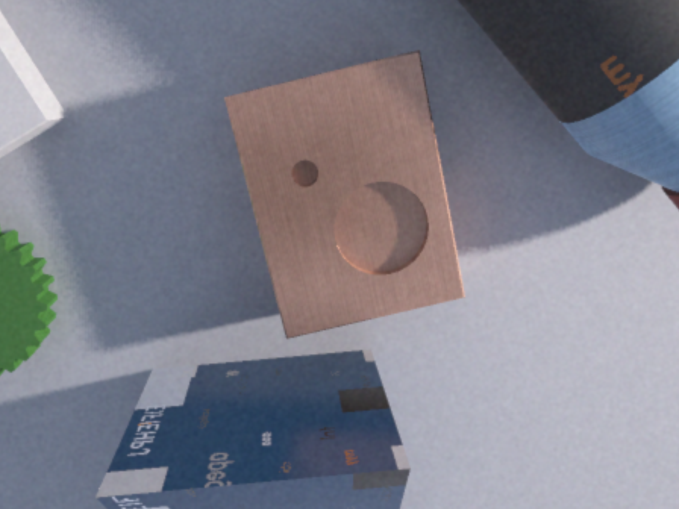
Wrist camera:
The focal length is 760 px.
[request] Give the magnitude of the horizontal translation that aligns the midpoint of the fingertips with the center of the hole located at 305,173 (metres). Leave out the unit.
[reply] 0.017
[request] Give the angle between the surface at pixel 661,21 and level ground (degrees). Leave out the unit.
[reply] 3
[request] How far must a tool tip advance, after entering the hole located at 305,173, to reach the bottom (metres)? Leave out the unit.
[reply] 0.005
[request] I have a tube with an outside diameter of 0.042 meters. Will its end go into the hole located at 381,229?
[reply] nope
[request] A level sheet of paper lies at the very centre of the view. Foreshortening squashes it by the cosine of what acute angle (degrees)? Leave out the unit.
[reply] 13
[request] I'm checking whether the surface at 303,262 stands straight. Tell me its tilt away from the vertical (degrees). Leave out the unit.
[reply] 90
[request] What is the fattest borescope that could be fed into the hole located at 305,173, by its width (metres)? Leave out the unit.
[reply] 0.007
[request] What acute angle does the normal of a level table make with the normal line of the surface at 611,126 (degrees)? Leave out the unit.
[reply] 55
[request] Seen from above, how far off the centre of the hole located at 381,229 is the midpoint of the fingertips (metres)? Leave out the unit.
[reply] 0.023
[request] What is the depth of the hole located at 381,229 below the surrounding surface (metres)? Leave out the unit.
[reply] 0.003
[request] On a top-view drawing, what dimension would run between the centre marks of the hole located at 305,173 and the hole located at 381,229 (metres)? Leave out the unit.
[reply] 0.023
